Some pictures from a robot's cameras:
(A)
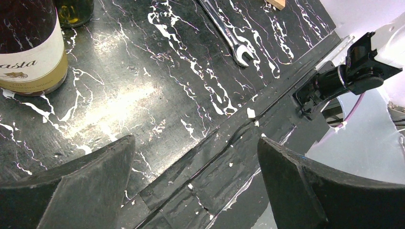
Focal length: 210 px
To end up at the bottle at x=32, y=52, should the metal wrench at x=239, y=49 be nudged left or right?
left
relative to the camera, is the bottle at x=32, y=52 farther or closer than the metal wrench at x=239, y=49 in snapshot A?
closer
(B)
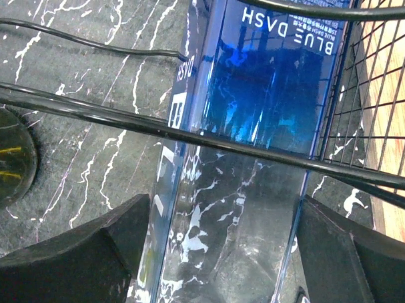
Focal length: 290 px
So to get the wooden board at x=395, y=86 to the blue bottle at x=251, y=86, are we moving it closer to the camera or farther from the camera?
closer
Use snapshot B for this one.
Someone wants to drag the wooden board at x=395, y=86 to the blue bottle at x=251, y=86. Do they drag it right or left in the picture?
left
